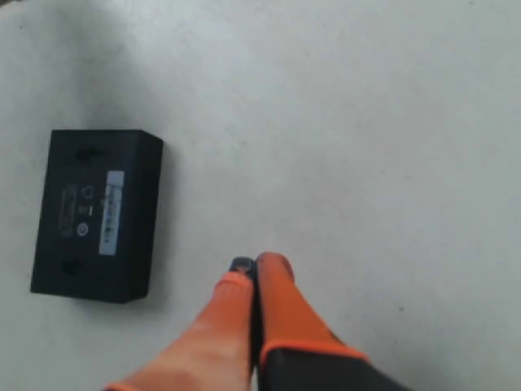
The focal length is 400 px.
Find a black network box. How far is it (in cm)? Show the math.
Location: (96, 213)
Edge pixels: (88, 299), (109, 129)
Apparent size = √((109 - 88)² + (299 - 129)²) = 171 px
Real size ≈ 8.2 cm
Depth = focal length · real size / apparent size = 400 · 8.2 / 171 = 19.2 cm
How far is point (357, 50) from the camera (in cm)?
19.8
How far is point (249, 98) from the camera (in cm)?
20.8
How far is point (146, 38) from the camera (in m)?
0.23
